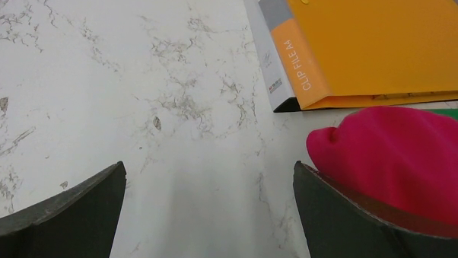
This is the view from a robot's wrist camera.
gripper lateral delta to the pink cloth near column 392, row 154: Right by 8 centimetres.
